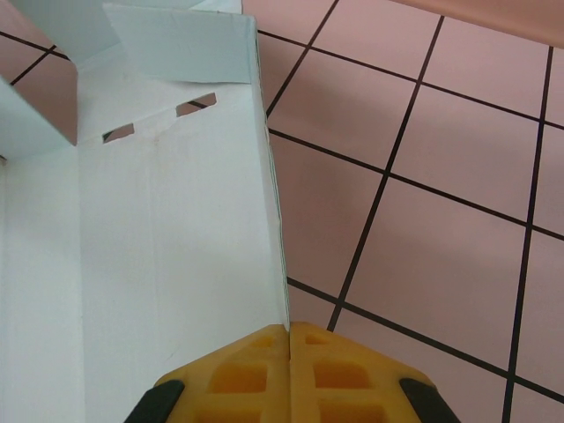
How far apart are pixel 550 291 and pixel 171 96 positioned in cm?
24.5

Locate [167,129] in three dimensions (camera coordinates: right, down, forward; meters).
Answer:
(-0.053, -0.040, 0.161)

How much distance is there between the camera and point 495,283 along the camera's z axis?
21.3 cm

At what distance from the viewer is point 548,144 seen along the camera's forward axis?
26.3 cm

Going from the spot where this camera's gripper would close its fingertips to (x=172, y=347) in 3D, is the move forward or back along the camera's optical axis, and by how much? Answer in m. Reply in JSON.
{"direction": "forward", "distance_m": 0.045}

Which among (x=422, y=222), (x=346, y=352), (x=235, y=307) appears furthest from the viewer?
(x=422, y=222)

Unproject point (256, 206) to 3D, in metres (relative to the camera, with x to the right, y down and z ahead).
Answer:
(-0.010, -0.003, 0.138)

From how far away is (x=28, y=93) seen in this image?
273 mm

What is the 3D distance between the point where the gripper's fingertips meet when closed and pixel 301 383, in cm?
3.1

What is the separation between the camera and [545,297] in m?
0.21

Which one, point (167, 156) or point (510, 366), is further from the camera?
point (510, 366)

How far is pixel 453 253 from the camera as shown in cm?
22.1

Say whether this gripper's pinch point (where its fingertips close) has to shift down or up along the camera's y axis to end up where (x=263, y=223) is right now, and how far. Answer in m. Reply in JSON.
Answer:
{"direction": "up", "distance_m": 0.031}

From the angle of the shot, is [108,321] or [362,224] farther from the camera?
[362,224]

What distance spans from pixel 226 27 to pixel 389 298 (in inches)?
6.61

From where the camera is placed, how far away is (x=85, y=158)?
17.0 cm

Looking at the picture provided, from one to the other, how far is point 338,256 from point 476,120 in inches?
6.45

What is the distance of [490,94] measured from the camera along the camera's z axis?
11.22 inches

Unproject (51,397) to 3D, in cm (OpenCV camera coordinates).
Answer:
(-10.0, 7.9, 15.0)

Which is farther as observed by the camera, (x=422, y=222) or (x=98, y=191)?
(x=422, y=222)

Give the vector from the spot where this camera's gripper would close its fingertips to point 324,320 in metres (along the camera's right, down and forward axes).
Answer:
(0.023, 0.026, 0.107)

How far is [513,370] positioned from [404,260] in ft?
0.27

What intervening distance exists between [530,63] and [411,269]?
0.767 ft

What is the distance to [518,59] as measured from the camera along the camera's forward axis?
30.5 cm

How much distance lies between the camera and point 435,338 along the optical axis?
19.7 centimetres

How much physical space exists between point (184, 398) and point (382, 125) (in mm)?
250

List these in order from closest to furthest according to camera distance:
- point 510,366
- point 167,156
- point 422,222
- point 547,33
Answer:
1. point 167,156
2. point 510,366
3. point 422,222
4. point 547,33
